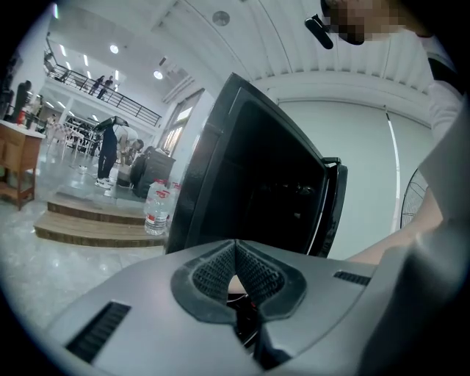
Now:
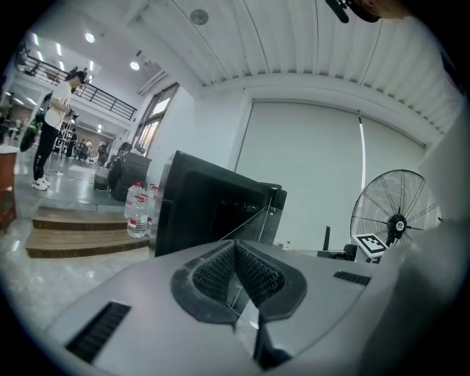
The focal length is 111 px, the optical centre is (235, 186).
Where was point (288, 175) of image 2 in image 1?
hidden
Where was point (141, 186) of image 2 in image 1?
[163, 183]
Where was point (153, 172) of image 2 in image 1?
[177, 172]
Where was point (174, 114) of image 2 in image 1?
[198, 118]
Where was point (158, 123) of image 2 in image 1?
[182, 128]
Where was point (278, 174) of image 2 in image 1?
hidden
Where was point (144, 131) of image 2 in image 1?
[168, 136]
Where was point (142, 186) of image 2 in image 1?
[164, 184]
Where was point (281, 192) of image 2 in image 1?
[342, 167]
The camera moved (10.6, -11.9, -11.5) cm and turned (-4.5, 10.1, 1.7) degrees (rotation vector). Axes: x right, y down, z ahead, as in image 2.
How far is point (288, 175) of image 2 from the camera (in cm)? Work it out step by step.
Same point in image 1: hidden, so can't triangulate
Depth by eye: about 146.1 cm
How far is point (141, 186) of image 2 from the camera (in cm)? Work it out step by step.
Same point in image 1: (163, 183)
Lens distortion: too large to triangulate
Depth by eye: about 145.9 cm
